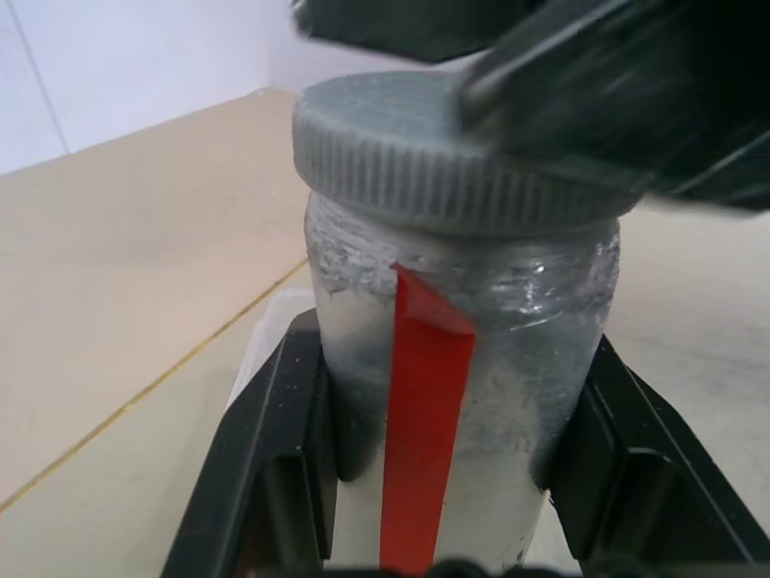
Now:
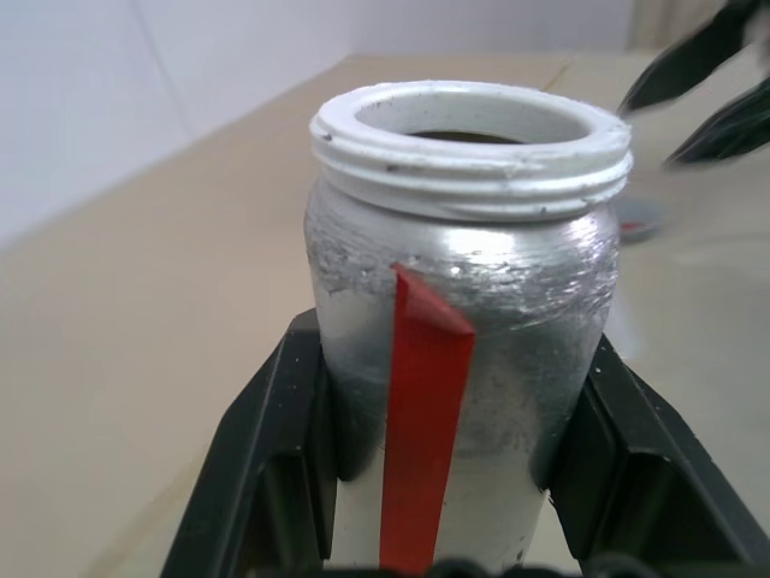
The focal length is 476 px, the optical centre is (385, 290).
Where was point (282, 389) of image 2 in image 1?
on the gripper
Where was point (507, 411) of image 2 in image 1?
on the gripper
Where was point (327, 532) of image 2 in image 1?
on the gripper
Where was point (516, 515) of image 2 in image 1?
on the gripper
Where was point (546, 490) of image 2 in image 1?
on the gripper
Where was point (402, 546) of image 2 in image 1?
on the gripper
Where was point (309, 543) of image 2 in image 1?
on the gripper
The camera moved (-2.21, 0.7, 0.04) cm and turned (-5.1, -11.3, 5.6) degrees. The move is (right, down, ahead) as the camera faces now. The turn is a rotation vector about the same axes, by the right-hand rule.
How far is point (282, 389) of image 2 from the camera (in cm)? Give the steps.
In image 1: it moves with the camera, so can't triangulate
Estimated depth ~ 6.6 cm
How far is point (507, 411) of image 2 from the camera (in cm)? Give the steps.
In image 1: it moves with the camera, so can't triangulate
Estimated depth ~ 6.1 cm
